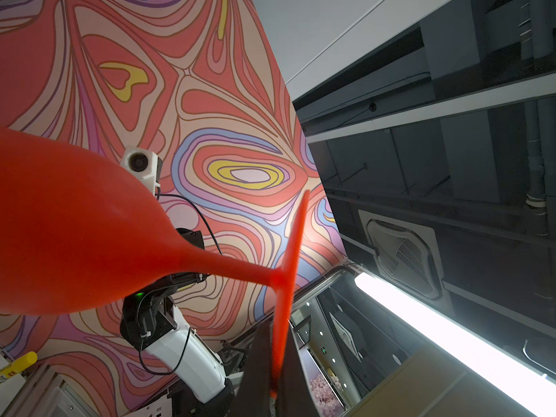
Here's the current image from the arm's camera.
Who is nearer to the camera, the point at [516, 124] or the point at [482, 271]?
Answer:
The point at [516, 124].
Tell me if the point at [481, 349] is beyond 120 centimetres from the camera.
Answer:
No.
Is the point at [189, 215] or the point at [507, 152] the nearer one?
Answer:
The point at [189, 215].
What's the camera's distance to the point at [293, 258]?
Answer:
8.8 centimetres.
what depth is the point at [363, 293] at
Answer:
75.4 centimetres.
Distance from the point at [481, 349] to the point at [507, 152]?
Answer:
169.9 centimetres.
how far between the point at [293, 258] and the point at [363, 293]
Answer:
75.3 centimetres.
